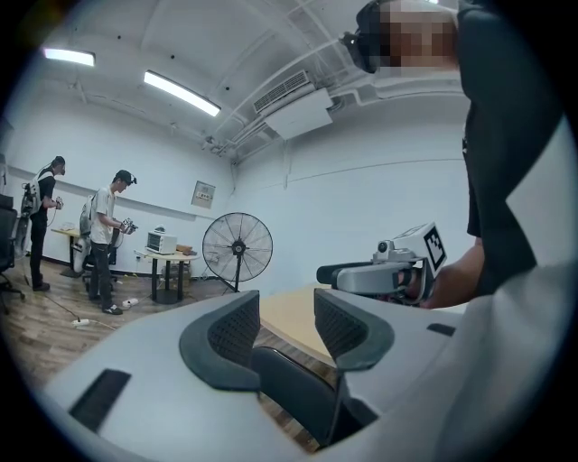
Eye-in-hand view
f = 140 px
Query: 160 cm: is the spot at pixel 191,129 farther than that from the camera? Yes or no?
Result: Yes.
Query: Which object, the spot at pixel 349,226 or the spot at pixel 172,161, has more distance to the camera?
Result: The spot at pixel 172,161.
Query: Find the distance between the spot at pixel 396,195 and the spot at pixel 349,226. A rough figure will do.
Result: 63 cm.
